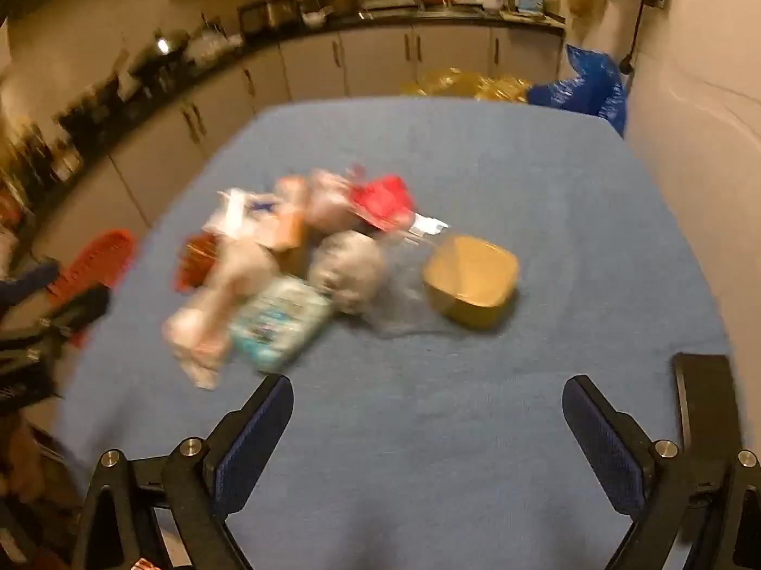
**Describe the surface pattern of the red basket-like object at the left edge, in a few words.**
Perforated with small holes

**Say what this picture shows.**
A blurry view past two black gripper fingers shows a cluster of assorted packets and bundles beside a yellow container, with kitchen cabinets and a counter behind.

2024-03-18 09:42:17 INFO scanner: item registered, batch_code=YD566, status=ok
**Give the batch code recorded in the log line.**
The batch code recorded is YD566.

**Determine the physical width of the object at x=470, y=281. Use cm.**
about 7.7 cm

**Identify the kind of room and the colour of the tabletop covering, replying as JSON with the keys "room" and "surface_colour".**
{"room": "kitchen", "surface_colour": "blue"}

